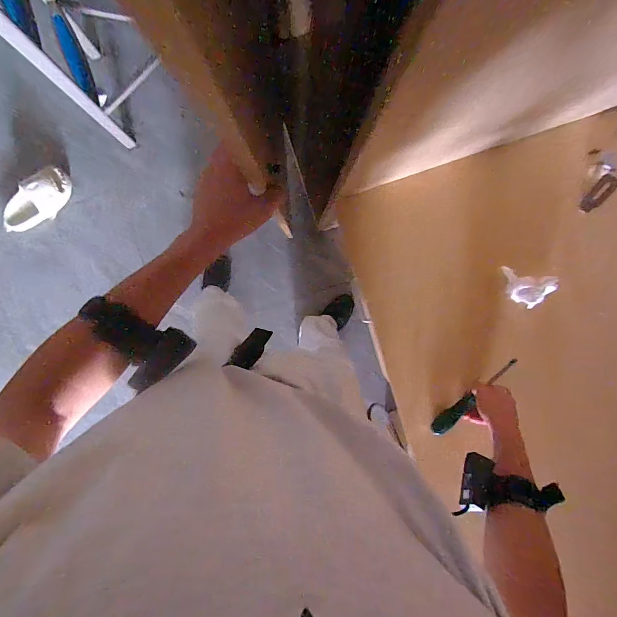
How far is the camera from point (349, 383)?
52.8 cm

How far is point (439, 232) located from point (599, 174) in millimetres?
266

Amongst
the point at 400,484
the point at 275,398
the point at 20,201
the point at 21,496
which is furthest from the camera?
the point at 20,201

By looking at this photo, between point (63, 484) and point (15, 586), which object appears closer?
point (15, 586)

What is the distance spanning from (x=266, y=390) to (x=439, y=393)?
1.333 feet

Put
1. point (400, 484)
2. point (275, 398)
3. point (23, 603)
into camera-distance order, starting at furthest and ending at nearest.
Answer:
point (275, 398) > point (400, 484) > point (23, 603)

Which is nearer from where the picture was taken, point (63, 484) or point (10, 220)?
point (63, 484)

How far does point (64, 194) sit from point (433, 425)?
1422 millimetres

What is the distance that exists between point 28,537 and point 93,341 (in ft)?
0.708

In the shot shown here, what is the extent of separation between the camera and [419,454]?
64.0 cm

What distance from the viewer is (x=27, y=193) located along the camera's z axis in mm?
1201

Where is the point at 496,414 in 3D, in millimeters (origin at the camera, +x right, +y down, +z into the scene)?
(304, 171, 564)

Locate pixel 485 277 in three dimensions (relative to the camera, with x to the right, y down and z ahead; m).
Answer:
(0.325, -0.058, 0.641)

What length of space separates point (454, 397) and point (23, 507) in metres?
0.621

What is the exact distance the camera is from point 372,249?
28.81 inches

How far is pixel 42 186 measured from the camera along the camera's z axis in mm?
1194

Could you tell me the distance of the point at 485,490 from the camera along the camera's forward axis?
45.8 cm

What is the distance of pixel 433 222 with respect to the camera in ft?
2.286

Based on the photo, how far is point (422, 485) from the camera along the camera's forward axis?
28.2 cm

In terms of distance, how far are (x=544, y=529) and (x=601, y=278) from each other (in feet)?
1.486

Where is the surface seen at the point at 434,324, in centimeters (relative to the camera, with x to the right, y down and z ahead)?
(24.6, 3.1, 68.3)

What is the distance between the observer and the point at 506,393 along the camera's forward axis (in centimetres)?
58.0

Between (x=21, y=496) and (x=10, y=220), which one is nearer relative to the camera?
(x=21, y=496)
